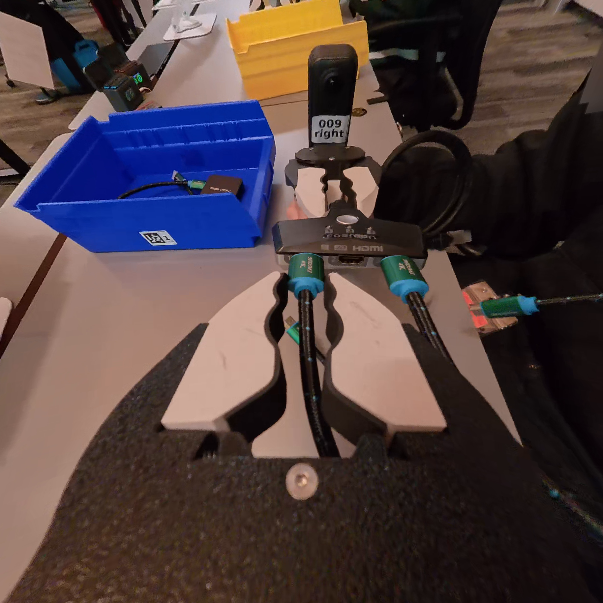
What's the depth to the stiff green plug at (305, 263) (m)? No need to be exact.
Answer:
0.14
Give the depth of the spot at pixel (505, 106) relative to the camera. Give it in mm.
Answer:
1773
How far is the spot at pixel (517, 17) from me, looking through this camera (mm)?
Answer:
2491
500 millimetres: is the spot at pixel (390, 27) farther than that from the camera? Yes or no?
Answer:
Yes.
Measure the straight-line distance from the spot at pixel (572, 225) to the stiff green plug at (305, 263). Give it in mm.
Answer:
377
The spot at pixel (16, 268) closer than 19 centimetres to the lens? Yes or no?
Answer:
No.
